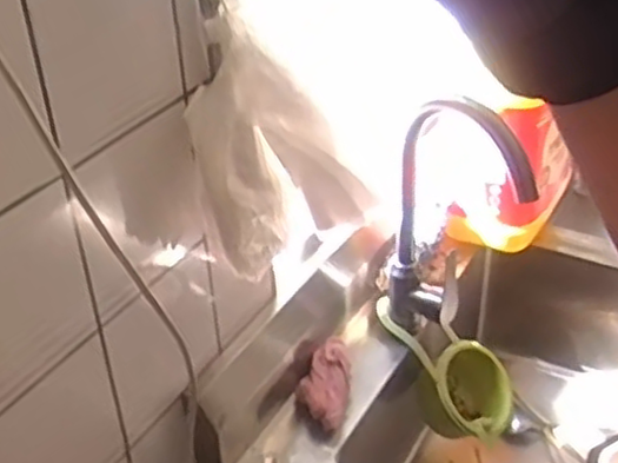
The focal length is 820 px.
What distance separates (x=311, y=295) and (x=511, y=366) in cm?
32.0

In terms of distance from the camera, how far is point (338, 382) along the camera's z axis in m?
0.905

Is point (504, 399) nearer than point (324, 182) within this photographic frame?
No

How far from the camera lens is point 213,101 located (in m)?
0.665

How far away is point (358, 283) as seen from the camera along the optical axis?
105.4 cm

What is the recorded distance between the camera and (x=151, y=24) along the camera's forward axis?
67.0cm

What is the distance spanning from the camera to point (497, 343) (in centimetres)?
126.7

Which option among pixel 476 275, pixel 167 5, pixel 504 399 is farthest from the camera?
pixel 476 275

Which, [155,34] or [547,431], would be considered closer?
[155,34]

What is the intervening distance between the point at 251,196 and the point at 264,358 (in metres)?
0.768

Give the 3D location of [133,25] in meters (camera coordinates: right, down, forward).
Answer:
(-0.146, -0.171, 0.676)

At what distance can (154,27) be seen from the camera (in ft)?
2.201

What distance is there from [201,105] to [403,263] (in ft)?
1.317

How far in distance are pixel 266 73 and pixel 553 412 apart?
0.706 m

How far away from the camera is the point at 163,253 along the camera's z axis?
782 millimetres

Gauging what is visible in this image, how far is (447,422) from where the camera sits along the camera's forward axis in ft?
3.312

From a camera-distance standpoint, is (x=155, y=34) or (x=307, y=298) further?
(x=307, y=298)

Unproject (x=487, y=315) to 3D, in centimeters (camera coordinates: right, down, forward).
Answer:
(26.8, 12.5, 124.8)

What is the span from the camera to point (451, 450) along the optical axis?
1106 mm

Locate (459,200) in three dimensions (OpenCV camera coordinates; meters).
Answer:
(0.199, -0.041, 1.097)

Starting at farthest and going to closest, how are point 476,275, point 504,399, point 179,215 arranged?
point 476,275 → point 504,399 → point 179,215

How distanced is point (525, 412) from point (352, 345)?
0.261 m

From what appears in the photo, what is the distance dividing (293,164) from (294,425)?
35.9 centimetres
